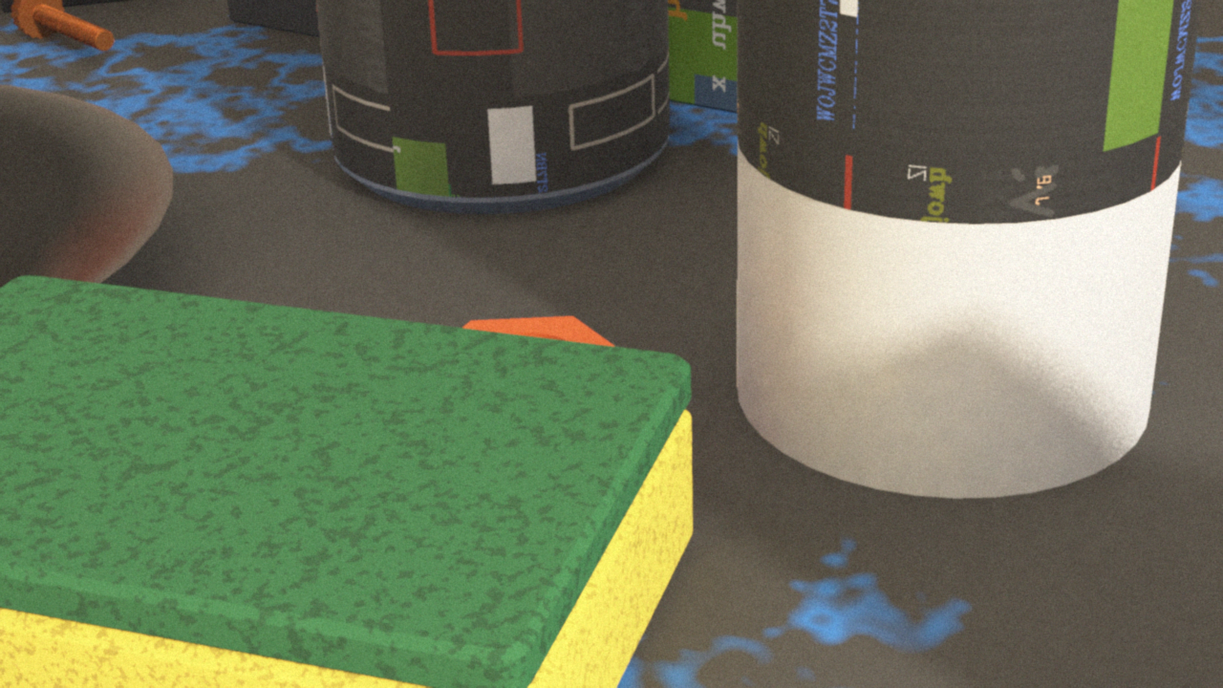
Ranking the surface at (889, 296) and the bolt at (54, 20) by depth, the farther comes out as the bolt at (54, 20).
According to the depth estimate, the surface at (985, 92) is 213 mm from the camera.
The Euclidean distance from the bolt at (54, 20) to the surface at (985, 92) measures 273 mm.
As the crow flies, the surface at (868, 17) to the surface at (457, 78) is 115 mm.
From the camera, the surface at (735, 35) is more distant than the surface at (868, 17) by 149 mm.
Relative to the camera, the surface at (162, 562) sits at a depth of 184 mm.
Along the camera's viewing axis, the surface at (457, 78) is 312 mm out.
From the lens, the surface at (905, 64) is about 214 mm away.
